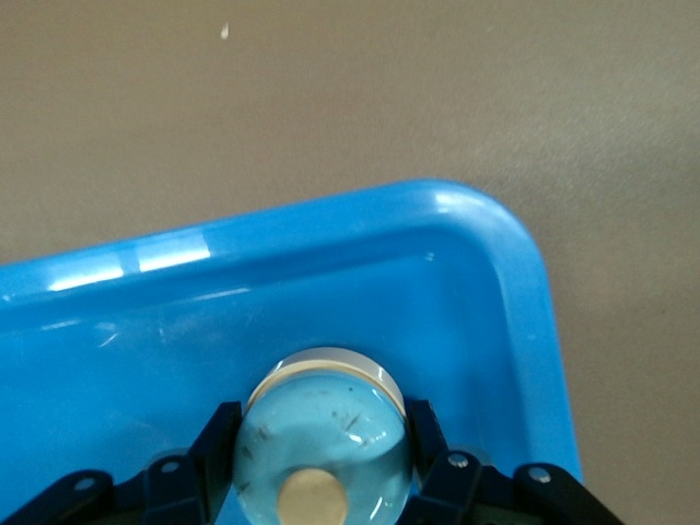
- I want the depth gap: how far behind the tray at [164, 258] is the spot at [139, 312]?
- Approx. 3.4cm.
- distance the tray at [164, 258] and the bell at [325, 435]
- Approx. 7.3cm.
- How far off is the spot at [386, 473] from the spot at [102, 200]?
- Approx. 14.7cm.
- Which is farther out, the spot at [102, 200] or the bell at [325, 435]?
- The spot at [102, 200].
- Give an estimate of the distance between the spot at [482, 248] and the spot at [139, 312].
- Approx. 13.1cm.
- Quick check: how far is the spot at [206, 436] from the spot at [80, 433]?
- Approx. 8.1cm.
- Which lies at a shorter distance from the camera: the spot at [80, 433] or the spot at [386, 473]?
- The spot at [386, 473].
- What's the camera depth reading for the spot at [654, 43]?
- Approx. 14.8cm.
